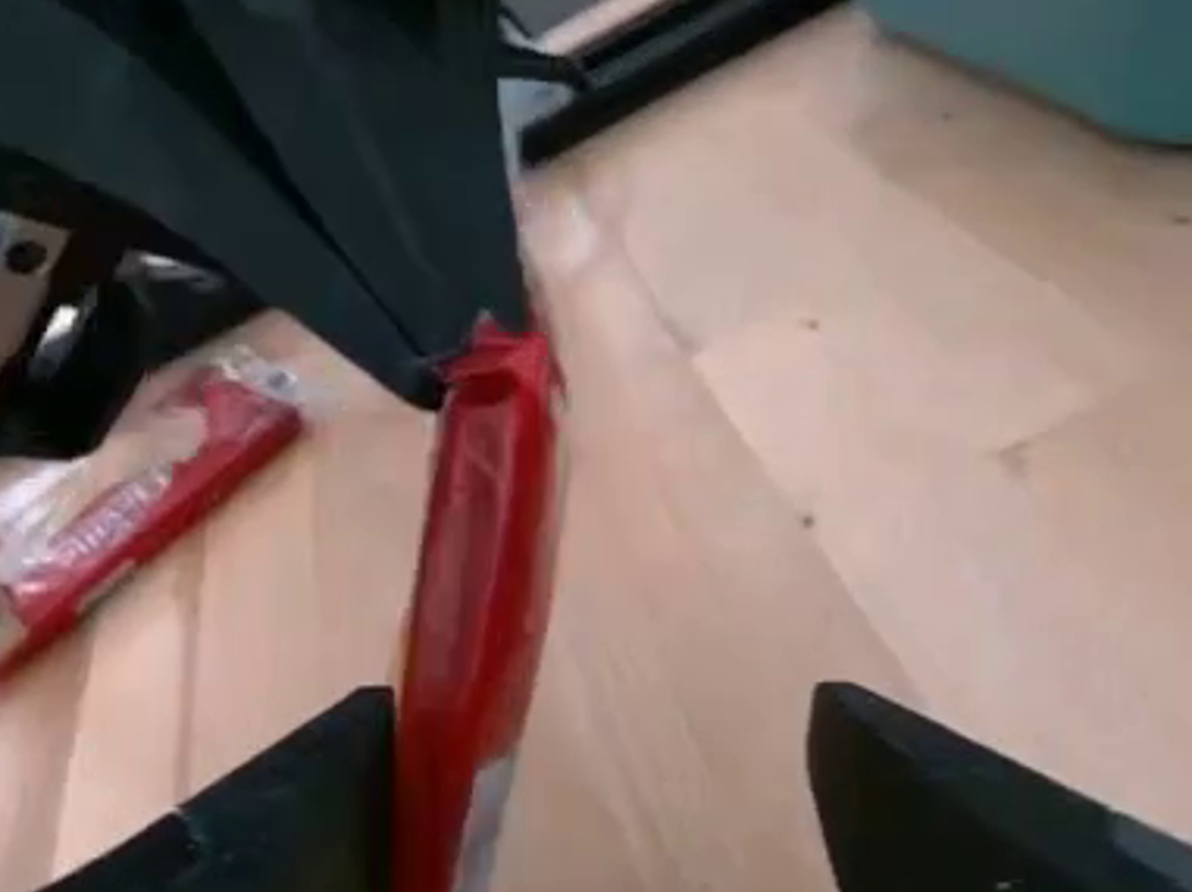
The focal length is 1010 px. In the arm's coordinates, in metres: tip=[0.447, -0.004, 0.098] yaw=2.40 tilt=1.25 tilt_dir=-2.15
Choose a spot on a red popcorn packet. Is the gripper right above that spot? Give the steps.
Red popcorn packet: pixel (48, 564)
Going straight down, the gripper lands at: (601, 721)
Offset right in the picture ≈ -0.245 m
Offset up in the picture ≈ 0.218 m
Picture right, in the arm's axes = (cos(yaw), sin(yaw)) = (cos(2.40), sin(2.40)) = (-0.737, 0.675)
Picture up, in the arm's axes = (-sin(yaw), cos(yaw)) = (-0.675, -0.737)
Move = offset right * picture right + offset up * picture up = -0.245 * (-0.737, 0.675) + 0.218 * (-0.675, -0.737) = (0.033, -0.326) m
Target = tip + move = (0.447, -0.004) + (0.033, -0.326) = (0.480, -0.330) m
Length of the move = sqrt(0.033^2 + (-0.326)^2) = 0.328 m
Lined up (within 0.02 m)? 0.328 >= 0.02, so no
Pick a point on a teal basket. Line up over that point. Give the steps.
Teal basket: pixel (1181, 61)
Going straight down, the gripper lands at: (601, 721)
Offset right in the picture ≈ 0.156 m
Offset up in the picture ≈ 0.216 m
Picture right, in the arm's axes = (cos(yaw), sin(yaw)) = (cos(2.40), sin(2.40)) = (-0.737, 0.675)
Picture up, in the arm's axes = (-sin(yaw), cos(yaw)) = (-0.675, -0.737)
Move = offset right * picture right + offset up * picture up = 0.156 * (-0.737, 0.675) + 0.216 * (-0.675, -0.737) = (-0.261, -0.054) m
Target = tip + move = (0.447, -0.004) + (-0.261, -0.054) = (0.186, -0.058) m
Length of the move = sqrt((-0.261)^2 + (-0.054)^2) = 0.267 m
Lined up before moving (within 0.02 m)? 0.267 >= 0.02, so no
